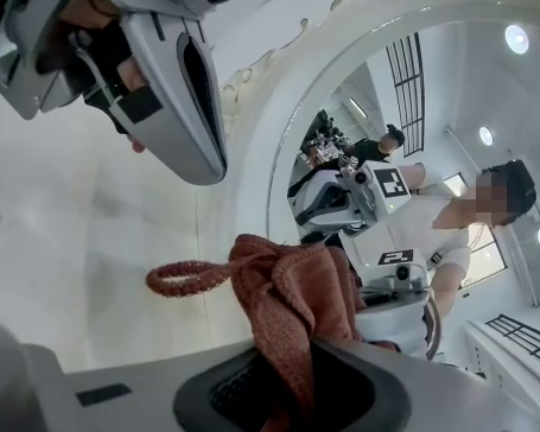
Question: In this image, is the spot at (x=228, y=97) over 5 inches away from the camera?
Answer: yes

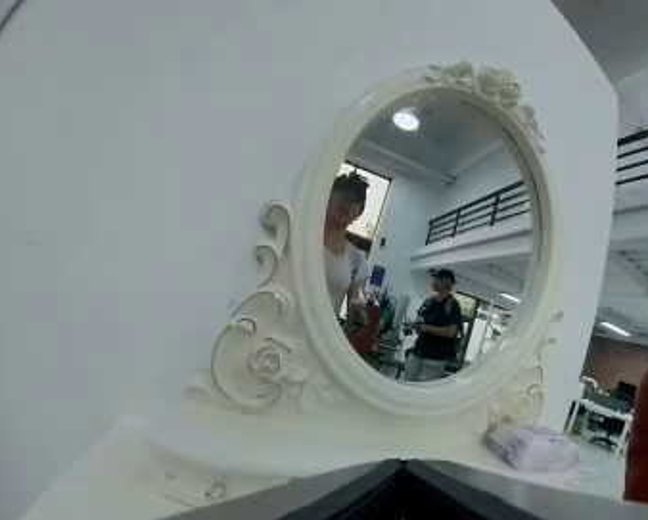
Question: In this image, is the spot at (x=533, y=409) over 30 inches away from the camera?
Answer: no

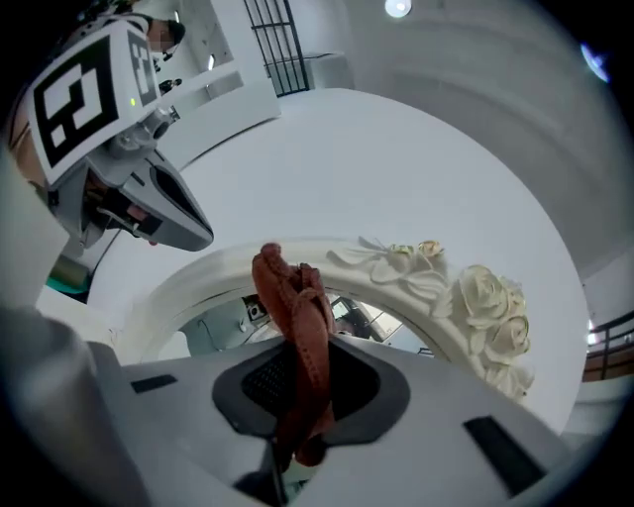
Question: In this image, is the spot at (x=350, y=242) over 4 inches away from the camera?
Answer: yes

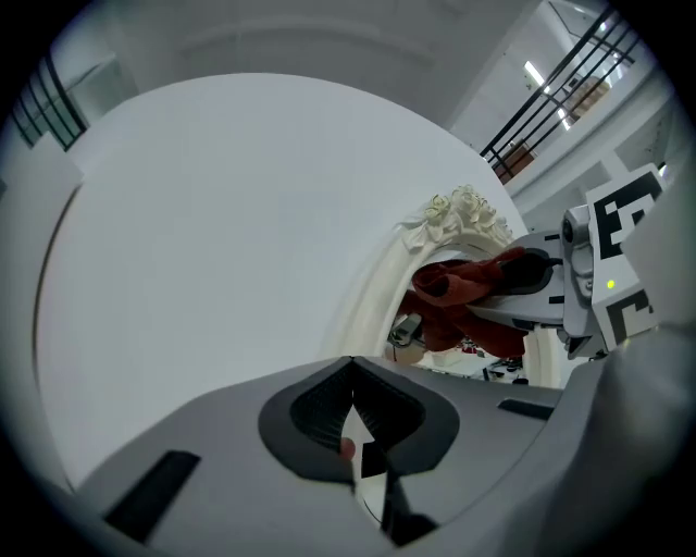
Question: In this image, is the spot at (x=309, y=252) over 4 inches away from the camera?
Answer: yes

